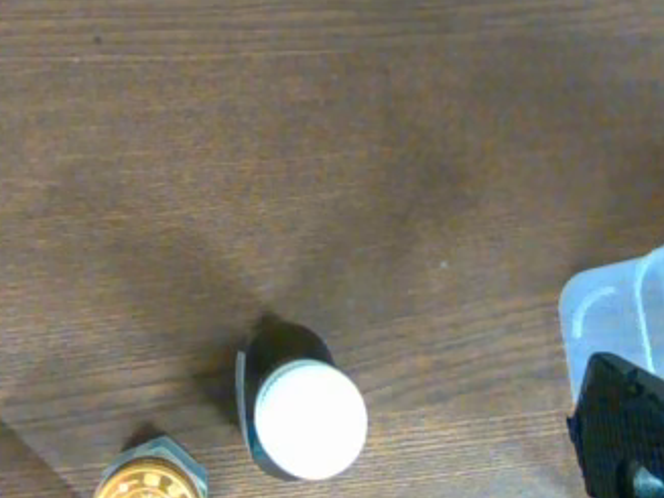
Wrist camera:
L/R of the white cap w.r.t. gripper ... right
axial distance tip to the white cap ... 6.1 centimeters
